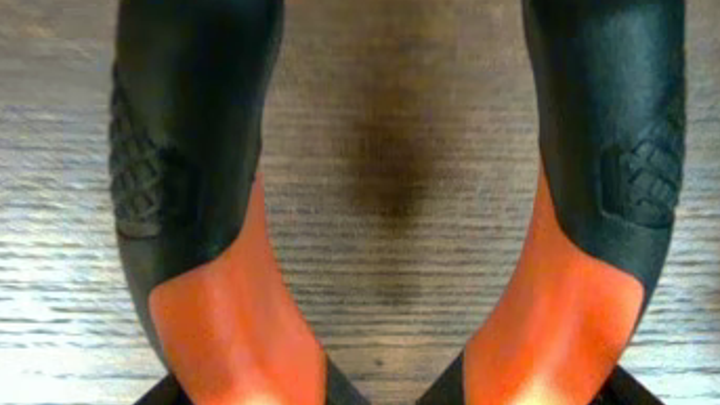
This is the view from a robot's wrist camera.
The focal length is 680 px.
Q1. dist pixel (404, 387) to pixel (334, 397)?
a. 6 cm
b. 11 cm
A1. a

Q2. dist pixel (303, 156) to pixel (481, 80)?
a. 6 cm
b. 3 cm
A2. b

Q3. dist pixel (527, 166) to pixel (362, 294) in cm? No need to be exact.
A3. 4 cm

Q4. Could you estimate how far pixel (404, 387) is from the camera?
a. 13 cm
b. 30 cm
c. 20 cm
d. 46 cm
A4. a

